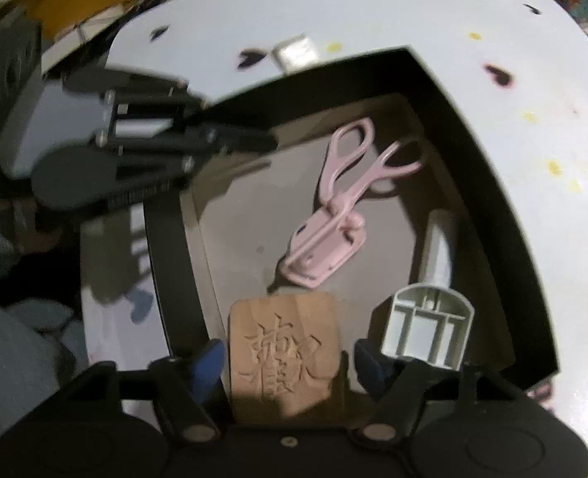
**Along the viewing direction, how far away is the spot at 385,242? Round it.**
Its depth is about 19 cm.

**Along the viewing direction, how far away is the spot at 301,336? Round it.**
Its depth is about 17 cm.

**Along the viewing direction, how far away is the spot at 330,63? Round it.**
Its depth is about 16 cm.

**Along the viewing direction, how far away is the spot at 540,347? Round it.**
Its depth is about 11 cm.

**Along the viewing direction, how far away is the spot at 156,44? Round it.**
Its depth is about 30 cm.

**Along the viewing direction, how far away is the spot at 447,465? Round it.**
Its depth is about 4 cm.

